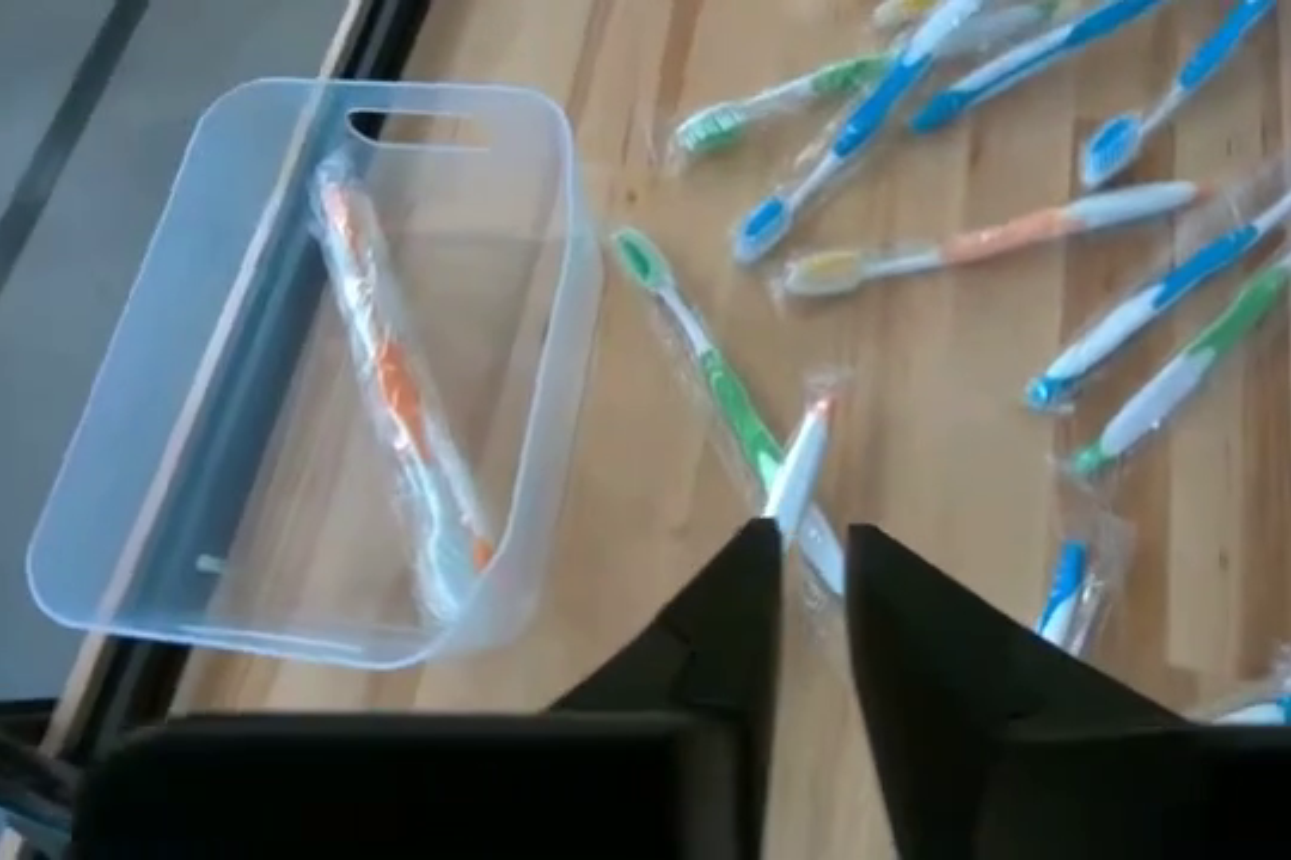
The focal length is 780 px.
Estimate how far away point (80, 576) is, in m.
0.255
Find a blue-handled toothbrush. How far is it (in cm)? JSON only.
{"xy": [1115, 144], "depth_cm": 32.7}
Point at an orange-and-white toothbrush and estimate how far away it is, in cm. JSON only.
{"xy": [828, 273], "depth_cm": 32.6}
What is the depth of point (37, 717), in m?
0.290
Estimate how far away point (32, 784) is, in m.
0.259
